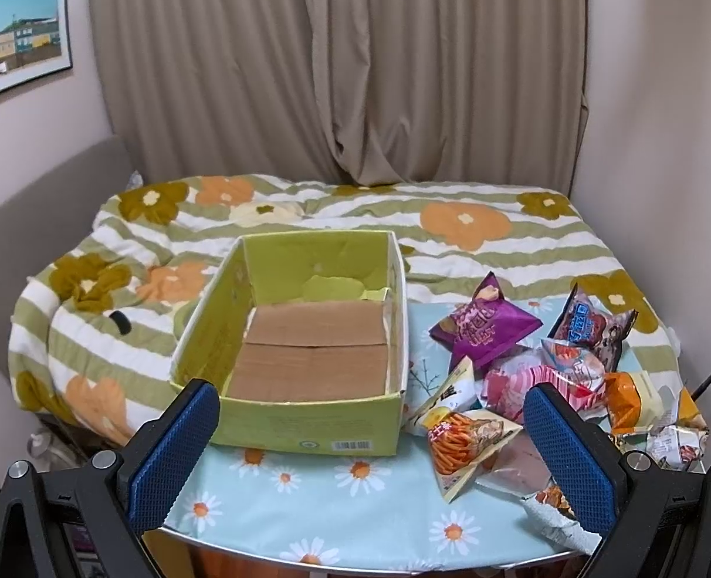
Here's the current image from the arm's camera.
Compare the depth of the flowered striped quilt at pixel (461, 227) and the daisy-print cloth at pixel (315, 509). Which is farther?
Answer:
flowered striped quilt
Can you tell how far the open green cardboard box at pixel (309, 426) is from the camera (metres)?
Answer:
0.342
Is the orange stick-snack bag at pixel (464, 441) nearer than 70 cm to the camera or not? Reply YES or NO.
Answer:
YES
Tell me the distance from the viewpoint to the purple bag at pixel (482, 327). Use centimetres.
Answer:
44.1
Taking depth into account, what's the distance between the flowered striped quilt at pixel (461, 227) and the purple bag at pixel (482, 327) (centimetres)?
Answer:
71.9
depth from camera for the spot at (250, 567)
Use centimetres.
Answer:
74.3
